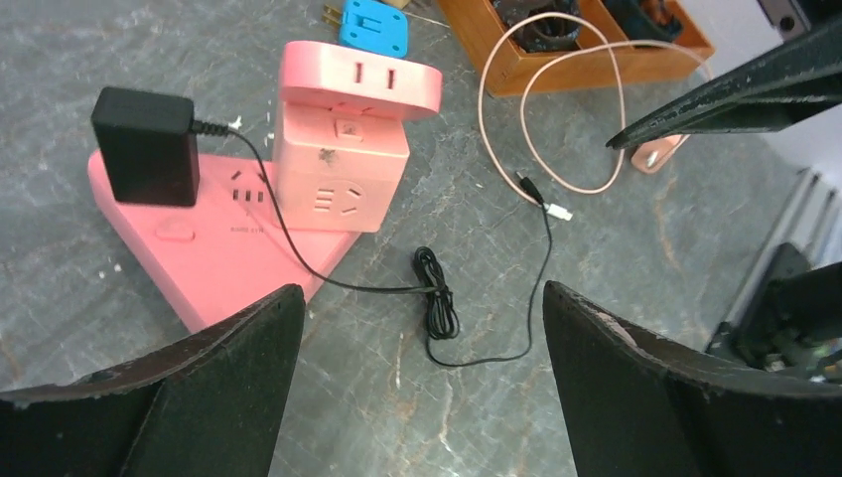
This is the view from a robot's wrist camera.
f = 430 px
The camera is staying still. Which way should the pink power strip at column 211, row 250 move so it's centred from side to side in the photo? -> right
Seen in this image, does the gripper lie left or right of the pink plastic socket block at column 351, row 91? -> right
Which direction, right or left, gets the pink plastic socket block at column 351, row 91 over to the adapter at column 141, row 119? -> left
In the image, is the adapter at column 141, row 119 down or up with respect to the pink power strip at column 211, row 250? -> up
